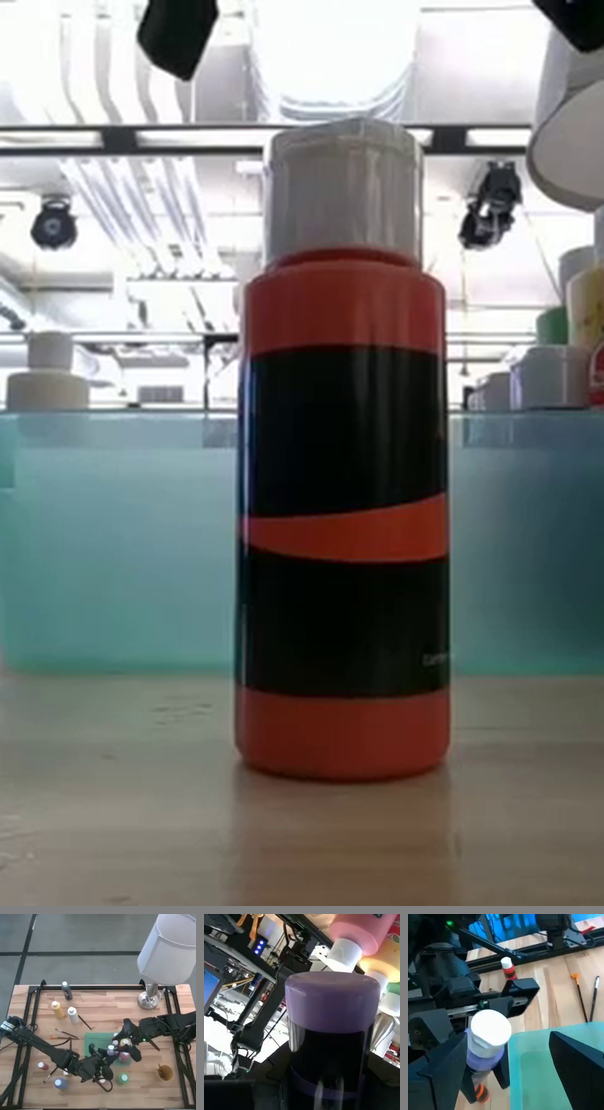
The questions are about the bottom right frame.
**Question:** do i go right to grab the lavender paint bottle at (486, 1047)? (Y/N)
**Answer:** N

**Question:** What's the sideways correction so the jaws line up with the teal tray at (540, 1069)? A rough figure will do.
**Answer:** right 3in

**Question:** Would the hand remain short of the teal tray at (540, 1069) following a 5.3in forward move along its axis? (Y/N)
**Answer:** Y

